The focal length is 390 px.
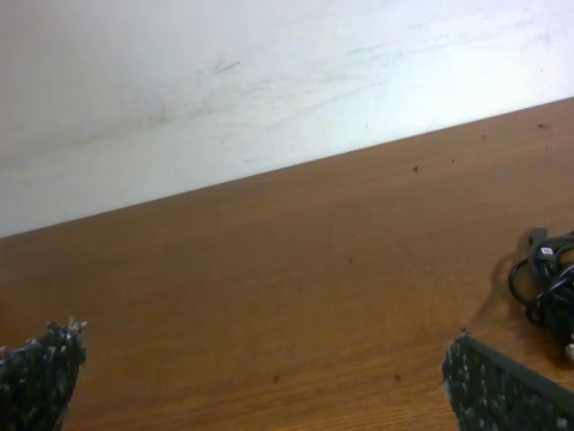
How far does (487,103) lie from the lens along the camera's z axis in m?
0.60

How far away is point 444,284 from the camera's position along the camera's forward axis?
336mm

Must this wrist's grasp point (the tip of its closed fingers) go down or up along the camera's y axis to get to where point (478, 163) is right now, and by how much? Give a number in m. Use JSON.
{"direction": "up", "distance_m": 0.100}

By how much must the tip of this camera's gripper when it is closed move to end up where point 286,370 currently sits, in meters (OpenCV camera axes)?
(0.004, 0.084, 0.201)

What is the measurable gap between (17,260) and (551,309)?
65.7cm

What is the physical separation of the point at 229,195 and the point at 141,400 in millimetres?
338

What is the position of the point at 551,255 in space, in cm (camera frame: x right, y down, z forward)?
(21.0, 3.2, 31.6)

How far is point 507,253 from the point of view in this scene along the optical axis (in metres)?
0.35

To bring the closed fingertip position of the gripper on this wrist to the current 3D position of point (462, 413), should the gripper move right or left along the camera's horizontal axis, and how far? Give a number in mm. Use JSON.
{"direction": "right", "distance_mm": 47}

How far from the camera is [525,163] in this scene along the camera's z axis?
474 mm

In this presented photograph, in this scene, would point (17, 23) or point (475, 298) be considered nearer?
point (475, 298)

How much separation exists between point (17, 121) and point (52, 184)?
0.11 m

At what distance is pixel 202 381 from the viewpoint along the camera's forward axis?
304 mm

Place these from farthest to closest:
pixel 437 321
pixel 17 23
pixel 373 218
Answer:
pixel 17 23 > pixel 373 218 > pixel 437 321

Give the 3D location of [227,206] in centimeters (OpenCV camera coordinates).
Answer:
(-8.6, -1.3, 55.6)

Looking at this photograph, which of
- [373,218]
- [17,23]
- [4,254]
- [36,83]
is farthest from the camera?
[4,254]

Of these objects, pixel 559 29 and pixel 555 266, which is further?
pixel 559 29

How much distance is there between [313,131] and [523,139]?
28.5cm

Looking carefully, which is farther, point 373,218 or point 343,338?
point 373,218

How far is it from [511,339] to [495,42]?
1.501 feet

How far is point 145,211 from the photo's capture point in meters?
0.61

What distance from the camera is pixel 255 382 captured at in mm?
292

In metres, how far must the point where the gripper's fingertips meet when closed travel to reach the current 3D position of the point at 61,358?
0.05

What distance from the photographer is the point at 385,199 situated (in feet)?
1.57

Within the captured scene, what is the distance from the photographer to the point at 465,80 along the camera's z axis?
58.4 cm

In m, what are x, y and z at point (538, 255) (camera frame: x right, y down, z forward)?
(0.203, 0.032, 0.321)

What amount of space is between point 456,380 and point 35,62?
64.0cm
